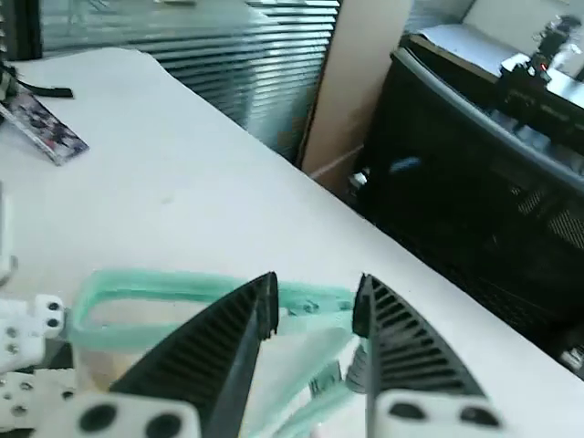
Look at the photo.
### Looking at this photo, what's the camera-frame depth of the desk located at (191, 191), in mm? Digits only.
519

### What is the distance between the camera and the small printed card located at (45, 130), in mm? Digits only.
487

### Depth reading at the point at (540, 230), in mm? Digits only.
543

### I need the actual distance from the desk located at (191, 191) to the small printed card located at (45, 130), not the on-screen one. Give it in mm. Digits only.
180

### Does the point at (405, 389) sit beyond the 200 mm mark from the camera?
no

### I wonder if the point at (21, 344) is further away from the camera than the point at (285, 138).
no

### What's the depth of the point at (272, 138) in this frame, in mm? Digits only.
1296

